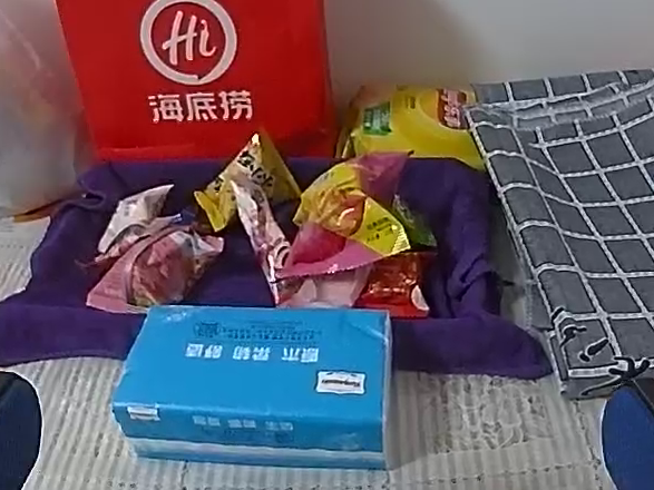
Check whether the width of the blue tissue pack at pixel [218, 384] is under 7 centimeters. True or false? False.
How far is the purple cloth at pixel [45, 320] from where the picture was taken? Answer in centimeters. 46.0 centimeters, roughly.
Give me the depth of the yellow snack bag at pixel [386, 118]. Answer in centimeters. About 63.7 centimeters.
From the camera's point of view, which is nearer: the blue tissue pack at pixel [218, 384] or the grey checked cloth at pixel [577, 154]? The blue tissue pack, I think.
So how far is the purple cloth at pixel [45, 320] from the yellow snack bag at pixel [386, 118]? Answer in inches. ~13.9 inches
